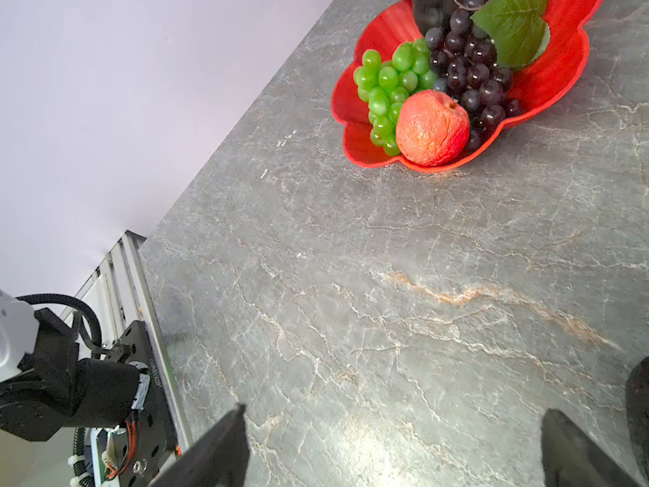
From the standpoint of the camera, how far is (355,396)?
0.274 metres

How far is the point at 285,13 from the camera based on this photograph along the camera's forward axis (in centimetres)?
63.1

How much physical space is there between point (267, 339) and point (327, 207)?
143 millimetres

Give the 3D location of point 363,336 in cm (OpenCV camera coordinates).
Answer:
(3.5, 7.4, 29.1)

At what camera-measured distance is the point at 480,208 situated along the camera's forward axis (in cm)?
26.5

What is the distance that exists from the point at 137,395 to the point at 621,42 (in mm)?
575

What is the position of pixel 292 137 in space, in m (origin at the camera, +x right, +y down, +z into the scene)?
(-0.040, -0.139, 0.490)

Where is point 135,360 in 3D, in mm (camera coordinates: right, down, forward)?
(-224, 134, 478)

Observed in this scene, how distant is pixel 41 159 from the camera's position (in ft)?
1.958

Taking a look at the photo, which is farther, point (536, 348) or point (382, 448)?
point (382, 448)

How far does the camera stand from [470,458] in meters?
0.205

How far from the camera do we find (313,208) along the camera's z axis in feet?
1.311

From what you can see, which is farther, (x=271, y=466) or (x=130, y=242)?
(x=130, y=242)

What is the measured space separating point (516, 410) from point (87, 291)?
0.707m

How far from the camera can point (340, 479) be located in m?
0.257

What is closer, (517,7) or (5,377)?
(517,7)

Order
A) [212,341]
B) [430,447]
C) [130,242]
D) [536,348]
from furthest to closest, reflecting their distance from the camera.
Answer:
[130,242]
[212,341]
[430,447]
[536,348]

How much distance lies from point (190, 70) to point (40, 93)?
0.636 ft

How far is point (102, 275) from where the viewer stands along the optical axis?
0.666 m

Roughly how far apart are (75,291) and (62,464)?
298 mm

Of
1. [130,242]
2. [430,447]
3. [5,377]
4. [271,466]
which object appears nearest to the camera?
[430,447]

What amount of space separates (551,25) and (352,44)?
292mm

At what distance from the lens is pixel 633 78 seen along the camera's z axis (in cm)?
22.1
